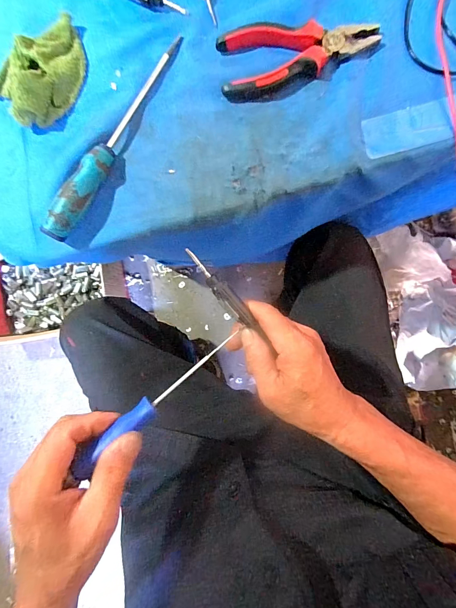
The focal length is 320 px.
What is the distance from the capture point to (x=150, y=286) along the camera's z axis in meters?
0.990

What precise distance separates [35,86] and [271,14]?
254mm

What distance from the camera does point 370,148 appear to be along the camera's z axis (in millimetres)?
324

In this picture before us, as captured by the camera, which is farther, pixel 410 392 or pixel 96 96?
pixel 410 392

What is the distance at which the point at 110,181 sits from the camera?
1.089ft

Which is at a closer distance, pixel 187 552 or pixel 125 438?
pixel 125 438

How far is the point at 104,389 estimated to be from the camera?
484mm

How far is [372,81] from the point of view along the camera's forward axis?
32.4cm

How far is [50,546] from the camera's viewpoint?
214 mm

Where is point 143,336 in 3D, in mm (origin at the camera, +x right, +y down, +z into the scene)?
(-139, 53, 522)

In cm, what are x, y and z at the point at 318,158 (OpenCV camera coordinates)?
(9.3, -14.8, 32.7)

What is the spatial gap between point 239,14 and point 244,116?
111mm

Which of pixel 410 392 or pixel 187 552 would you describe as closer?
pixel 187 552

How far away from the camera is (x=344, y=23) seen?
32.5 cm

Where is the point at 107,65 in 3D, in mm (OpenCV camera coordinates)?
(-130, -257, 345)

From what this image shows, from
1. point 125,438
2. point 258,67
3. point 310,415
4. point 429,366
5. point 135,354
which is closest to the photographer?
point 125,438

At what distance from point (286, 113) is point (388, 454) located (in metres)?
0.340

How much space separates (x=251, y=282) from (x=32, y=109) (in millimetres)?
701

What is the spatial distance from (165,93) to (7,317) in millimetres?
871

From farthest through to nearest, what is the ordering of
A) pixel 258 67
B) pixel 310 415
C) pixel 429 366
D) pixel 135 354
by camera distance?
pixel 429 366, pixel 135 354, pixel 258 67, pixel 310 415

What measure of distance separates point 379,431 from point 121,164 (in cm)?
36.2

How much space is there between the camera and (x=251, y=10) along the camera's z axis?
1.110 ft

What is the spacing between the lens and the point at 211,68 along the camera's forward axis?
1.110 ft
